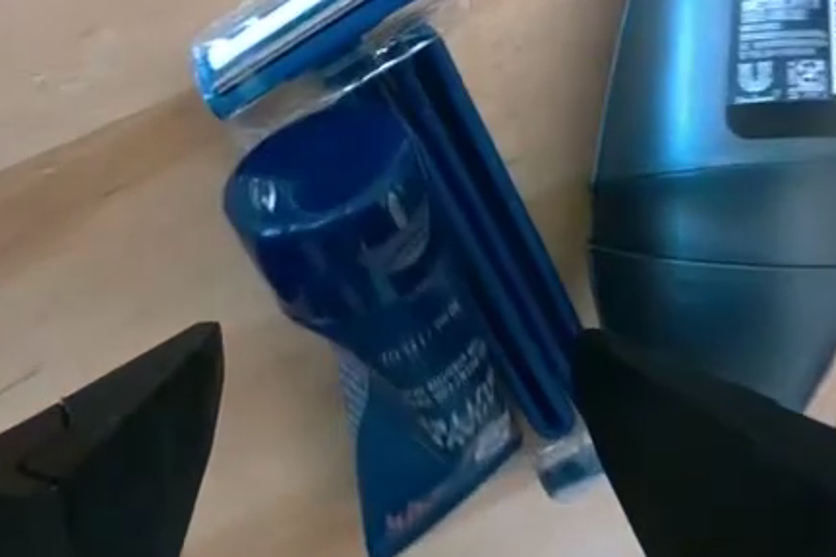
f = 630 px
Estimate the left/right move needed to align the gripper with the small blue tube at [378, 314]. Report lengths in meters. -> left 0.005m
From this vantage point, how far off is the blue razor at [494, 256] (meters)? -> 0.117m
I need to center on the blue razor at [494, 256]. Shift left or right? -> right
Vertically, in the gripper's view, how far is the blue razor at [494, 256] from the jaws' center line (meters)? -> up 0.013m
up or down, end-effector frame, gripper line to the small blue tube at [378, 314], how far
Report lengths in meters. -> up 0.015m
